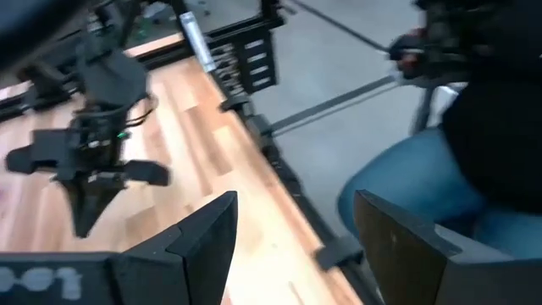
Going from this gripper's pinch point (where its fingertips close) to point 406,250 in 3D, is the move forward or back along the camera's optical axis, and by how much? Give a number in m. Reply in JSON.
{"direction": "back", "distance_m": 0.040}

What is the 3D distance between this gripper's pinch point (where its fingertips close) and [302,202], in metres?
0.288

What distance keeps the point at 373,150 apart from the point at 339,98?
1.687 ft

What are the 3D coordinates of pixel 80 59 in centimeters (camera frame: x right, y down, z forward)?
(-20.7, -10.3, 29.2)

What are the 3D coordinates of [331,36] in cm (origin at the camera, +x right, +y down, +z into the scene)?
(54.0, -108.4, 250.7)

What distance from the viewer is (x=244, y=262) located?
1.127 ft

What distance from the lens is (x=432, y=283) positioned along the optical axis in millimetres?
61

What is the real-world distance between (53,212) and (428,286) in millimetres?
544

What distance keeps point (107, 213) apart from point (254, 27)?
0.604 m

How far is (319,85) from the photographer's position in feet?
6.577

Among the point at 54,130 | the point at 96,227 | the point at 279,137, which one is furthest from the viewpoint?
the point at 279,137

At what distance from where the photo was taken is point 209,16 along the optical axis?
123.05 inches

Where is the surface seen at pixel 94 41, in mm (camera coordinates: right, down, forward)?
(-196, -124, 297)

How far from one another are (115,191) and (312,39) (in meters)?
2.483

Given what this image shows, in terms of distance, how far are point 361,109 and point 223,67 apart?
119.6 centimetres

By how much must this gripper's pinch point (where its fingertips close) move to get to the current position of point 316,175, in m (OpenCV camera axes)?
(0.219, 0.090, 1.338)

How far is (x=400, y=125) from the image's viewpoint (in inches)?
63.89

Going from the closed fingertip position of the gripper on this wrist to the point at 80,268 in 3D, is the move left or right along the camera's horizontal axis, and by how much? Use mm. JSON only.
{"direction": "left", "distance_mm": 35}

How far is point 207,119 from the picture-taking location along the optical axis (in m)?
0.548

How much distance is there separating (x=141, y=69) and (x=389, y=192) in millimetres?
408

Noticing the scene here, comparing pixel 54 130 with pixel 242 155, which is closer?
pixel 54 130

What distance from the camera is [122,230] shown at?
398mm

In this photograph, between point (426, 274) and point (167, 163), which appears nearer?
point (426, 274)

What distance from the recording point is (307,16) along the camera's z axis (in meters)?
2.869

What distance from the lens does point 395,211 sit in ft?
0.275

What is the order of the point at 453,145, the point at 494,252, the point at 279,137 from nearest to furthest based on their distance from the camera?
1. the point at 494,252
2. the point at 453,145
3. the point at 279,137

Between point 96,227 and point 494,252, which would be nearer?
point 494,252
